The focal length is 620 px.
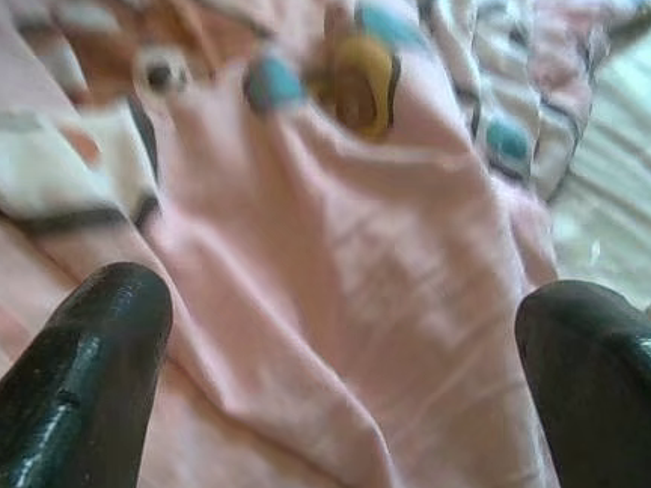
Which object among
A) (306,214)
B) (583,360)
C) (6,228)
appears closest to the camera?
(583,360)

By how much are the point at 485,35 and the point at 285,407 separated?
0.948 feet

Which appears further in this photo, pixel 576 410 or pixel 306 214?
pixel 306 214

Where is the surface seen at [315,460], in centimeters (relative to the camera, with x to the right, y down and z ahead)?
(-0.4, 7.7, 21.2)

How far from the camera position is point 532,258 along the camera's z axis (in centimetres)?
31.6

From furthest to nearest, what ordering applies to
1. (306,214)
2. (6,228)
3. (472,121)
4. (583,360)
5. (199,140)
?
(472,121) → (199,140) → (306,214) → (6,228) → (583,360)

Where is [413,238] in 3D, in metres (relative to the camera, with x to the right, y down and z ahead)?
(0.036, -0.002, 0.253)

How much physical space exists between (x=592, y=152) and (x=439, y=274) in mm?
249

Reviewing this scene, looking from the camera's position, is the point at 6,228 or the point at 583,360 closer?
the point at 583,360

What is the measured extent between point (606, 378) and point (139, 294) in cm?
6.6

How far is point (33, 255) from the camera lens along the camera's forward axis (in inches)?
8.17

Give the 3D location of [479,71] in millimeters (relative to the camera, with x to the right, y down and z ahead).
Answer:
(94, -105, 379)

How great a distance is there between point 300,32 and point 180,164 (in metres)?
0.204

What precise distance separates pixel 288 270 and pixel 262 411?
0.061m

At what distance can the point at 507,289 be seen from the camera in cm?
24.4

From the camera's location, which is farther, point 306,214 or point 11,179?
point 306,214

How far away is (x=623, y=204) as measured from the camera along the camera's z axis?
0.404 metres

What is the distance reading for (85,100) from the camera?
34.7cm

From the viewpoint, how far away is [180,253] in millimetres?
242

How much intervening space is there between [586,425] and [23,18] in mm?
399

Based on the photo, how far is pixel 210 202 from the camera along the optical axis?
27.0 cm

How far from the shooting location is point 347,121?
297 mm

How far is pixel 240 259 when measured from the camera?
0.816 feet
